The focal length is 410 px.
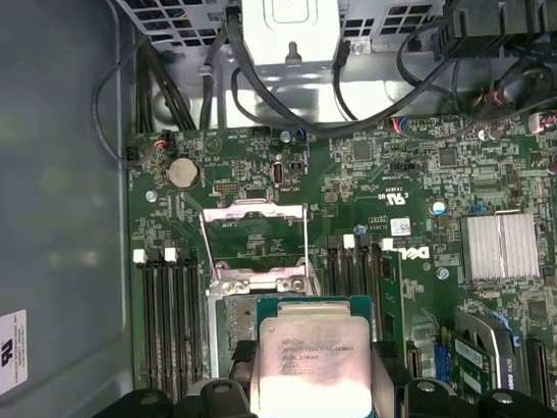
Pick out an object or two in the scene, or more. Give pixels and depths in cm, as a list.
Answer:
- green motherboard (375, 169): 27.4 cm
- coin battery (181, 171): 27.5 cm
- cpu (315, 367): 15.4 cm
- finned silver heat sink (500, 247): 25.6 cm

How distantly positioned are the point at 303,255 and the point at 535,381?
170 mm

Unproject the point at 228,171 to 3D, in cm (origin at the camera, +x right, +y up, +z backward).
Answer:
(-3.4, 2.6, -27.9)

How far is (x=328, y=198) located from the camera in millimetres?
273

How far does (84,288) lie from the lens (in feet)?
0.74

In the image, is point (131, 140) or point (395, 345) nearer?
point (395, 345)

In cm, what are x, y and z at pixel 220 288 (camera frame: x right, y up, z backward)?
(-3.8, -5.2, -27.0)

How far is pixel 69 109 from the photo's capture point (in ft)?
0.71

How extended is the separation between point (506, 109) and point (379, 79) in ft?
0.29

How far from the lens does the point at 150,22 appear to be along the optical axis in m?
0.26

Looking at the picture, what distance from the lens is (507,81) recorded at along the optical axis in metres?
0.26

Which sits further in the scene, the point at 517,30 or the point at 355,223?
the point at 355,223

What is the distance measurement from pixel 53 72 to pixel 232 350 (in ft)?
0.63

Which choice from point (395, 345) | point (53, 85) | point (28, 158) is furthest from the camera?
point (53, 85)

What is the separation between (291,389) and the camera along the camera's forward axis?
15.4cm

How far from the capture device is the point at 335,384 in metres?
0.15

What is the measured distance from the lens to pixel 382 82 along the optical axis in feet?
0.95

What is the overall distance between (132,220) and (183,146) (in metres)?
0.06
